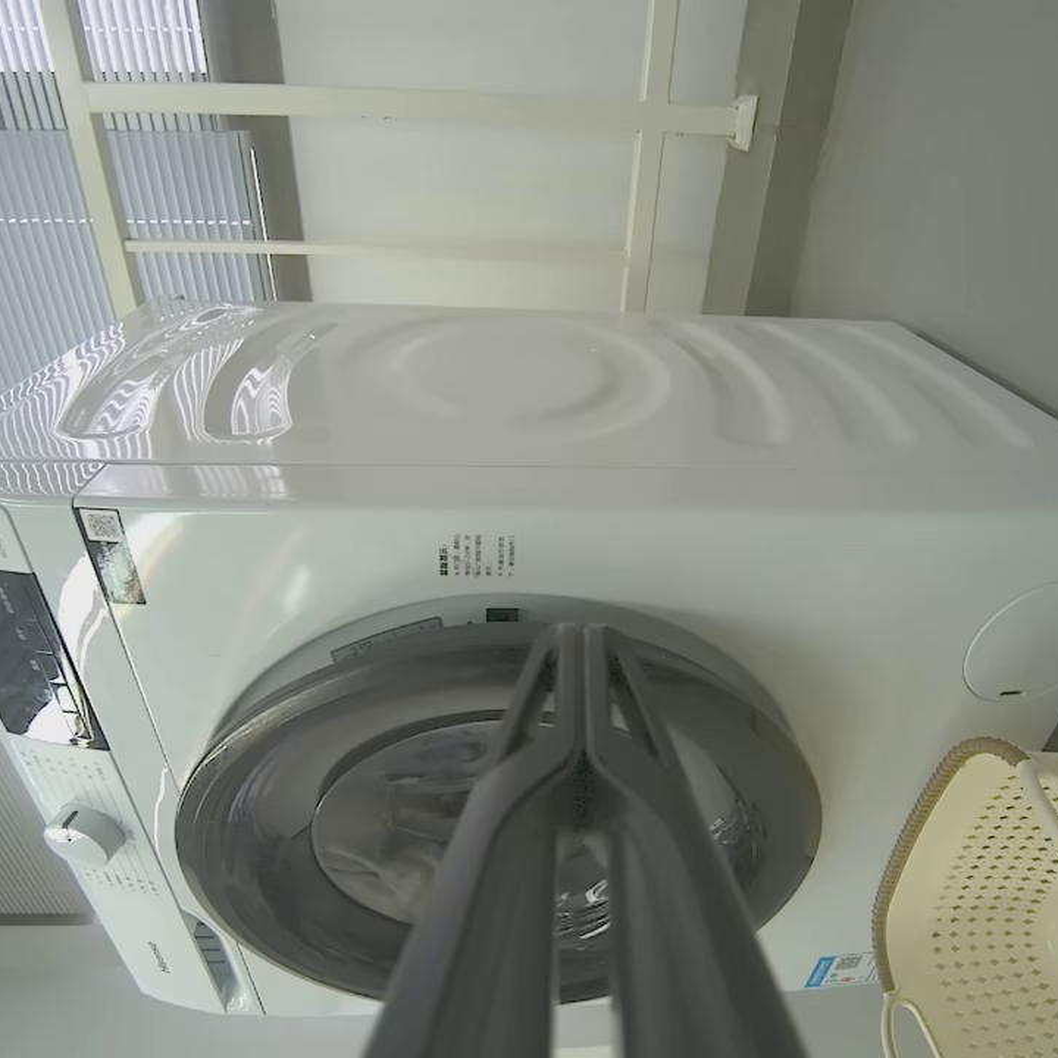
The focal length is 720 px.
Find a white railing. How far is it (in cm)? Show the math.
Position in the image: (650, 115)
Edge pixels: (72, 157), (661, 157)
Apparent span = 661 - 72 = 589 px
Physical span ≈ 78.0 cm
Distance = focal length · physical span / apparent span = 720 · 78.0 / 589 = 95.3 cm
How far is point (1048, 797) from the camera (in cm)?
40.8
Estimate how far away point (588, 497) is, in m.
0.408
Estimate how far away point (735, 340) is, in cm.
65.3
